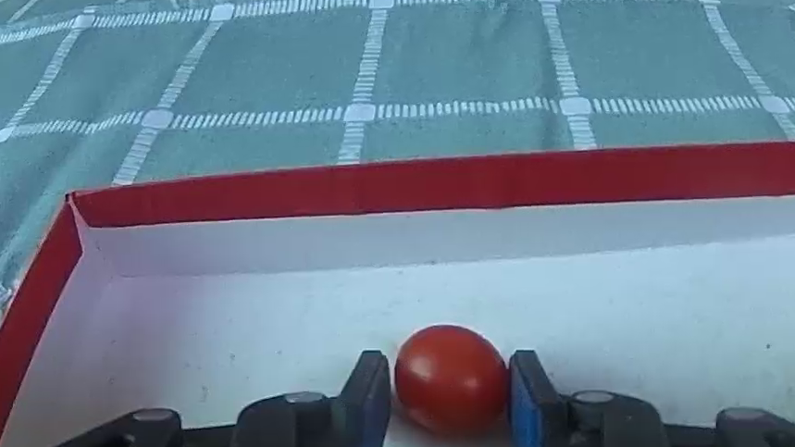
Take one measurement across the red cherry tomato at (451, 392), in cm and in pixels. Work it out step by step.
Actual size: about 2.4 cm
Endpoints: (451, 325), (451, 433)
Size in the image = 433 - 325 = 108 px
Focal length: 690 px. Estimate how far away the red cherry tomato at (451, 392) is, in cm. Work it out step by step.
Distance from the camera = focal length * actual size / size in the image = 690 * 2.4 / 108 = 15.3 cm
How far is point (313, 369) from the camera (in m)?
0.180
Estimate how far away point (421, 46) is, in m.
0.327
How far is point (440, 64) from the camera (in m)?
0.314
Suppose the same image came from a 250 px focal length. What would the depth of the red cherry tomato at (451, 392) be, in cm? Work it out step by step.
Distance from the camera = focal length * actual size / size in the image = 250 * 2.4 / 108 = 5.6 cm
